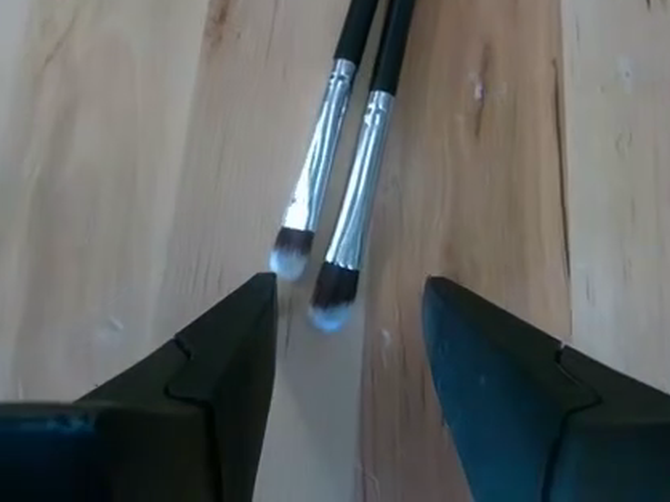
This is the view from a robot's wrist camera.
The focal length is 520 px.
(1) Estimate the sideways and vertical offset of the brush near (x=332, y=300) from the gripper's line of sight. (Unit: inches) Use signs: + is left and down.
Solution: 0.2, -0.1
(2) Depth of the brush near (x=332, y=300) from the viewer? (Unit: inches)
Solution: 4.2
